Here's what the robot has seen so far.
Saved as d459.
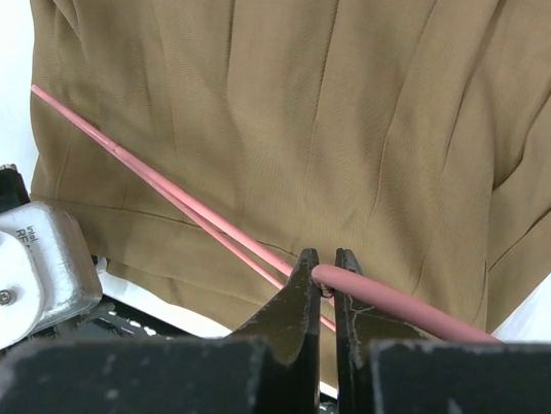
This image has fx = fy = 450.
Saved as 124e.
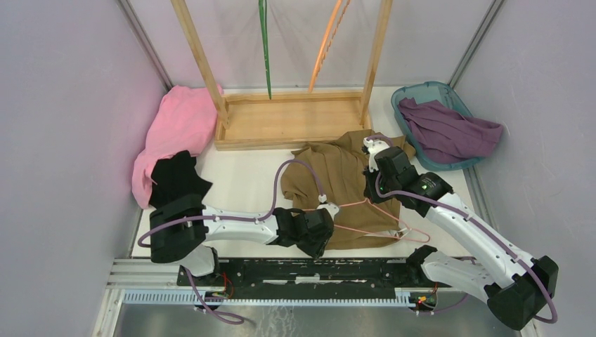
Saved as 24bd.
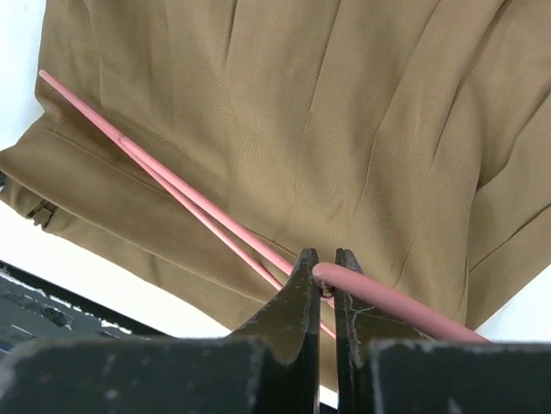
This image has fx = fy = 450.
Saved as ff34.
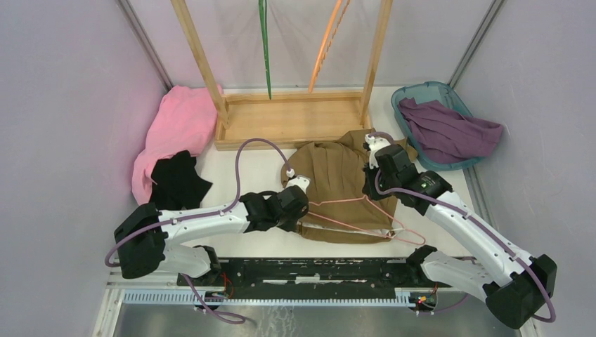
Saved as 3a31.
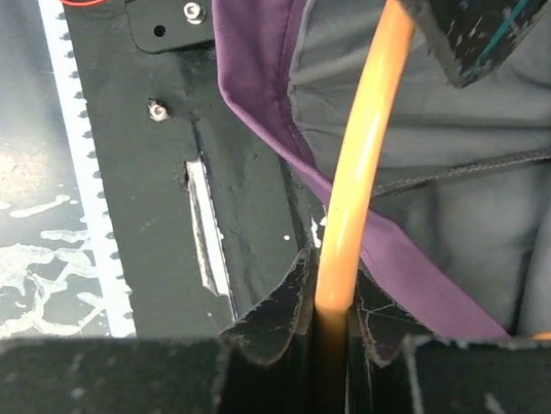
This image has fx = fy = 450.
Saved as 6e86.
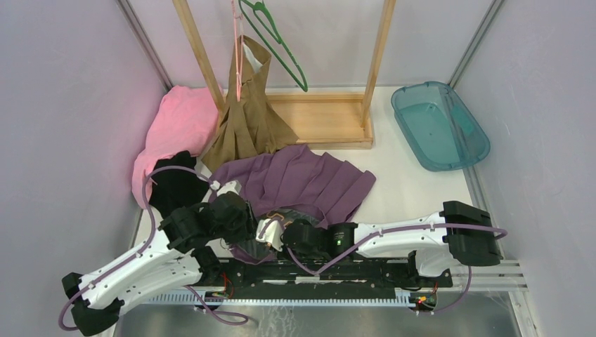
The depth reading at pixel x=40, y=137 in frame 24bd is 305 millimetres.
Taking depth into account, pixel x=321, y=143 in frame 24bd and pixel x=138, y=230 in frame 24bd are 131 millimetres apart.
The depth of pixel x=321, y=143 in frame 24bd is 255 millimetres.
